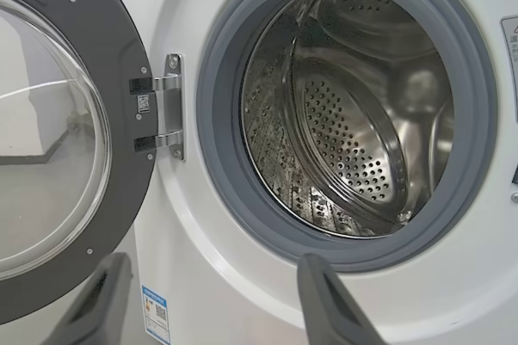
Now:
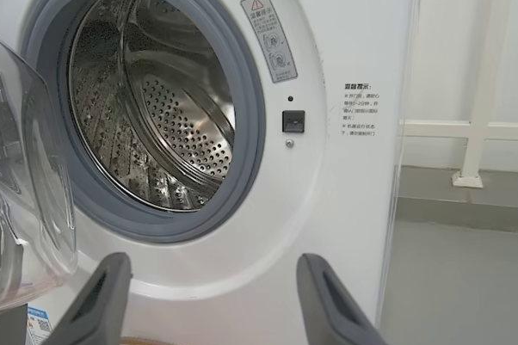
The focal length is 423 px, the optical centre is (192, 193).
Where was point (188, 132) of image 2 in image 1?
[344, 141]
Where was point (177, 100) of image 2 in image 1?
[341, 106]
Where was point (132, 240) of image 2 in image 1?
[277, 253]
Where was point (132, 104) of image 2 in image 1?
[290, 103]
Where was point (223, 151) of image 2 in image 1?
[380, 170]
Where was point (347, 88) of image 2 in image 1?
out of view
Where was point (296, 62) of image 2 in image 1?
out of view
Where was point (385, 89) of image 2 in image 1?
out of view
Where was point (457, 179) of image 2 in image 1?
out of view
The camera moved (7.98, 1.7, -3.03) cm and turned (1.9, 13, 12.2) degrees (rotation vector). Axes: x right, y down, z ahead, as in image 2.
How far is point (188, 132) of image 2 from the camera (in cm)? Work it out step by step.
Same point in image 1: (344, 141)
Lens distortion: small
Corrected for the turn = (344, 141) rotated by (-1.9, -13, -12.2) degrees = (231, 138)
Disparity in x = 231 − 188 = 43 px
Pixels from centre = 231 − 192 = 39 px
Depth = (focal length × move right − pixels from centre × move ahead) / disparity = (423 × 7.98 − 39 × (-3.03)) / 43 = (3375.54 − (-118.17)) / 43 = 3493.71 / 43 = 81.2 cm
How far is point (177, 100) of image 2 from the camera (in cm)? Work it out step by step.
Same point in image 1: (341, 106)
Lens distortion: small
Corrected for the turn = (341, 106) rotated by (-1.9, -13, -12.2) degrees = (221, 106)
Disparity in x = 221 − 177 = 44 px
Pixels from centre = 221 − 192 = 29 px
Depth = (focal length × move right − pixels from centre × move ahead) / disparity = (423 × 7.98 − 29 × (-3.03)) / 44 = (3375.54 − (-87.87)) / 44 = 3463.41 / 44 = 78.7 cm
